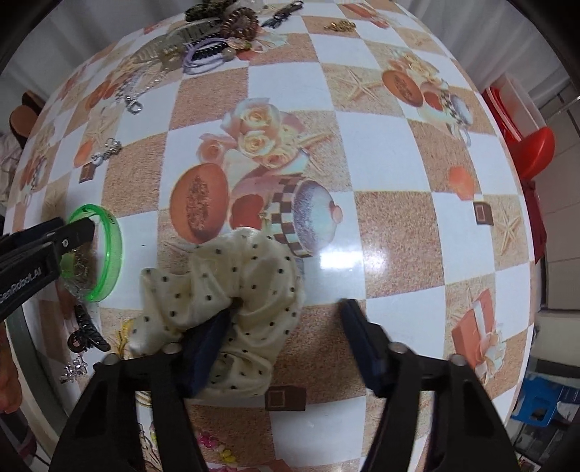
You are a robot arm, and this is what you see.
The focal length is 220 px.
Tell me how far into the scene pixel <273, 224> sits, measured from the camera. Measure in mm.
About 129 millimetres
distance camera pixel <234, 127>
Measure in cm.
About 13.9 centimetres
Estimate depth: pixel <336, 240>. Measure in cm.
About 12.8 centimetres
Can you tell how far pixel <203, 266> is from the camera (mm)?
About 97 millimetres
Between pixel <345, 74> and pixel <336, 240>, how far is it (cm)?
About 14.9 centimetres
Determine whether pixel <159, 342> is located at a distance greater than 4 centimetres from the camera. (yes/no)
Yes
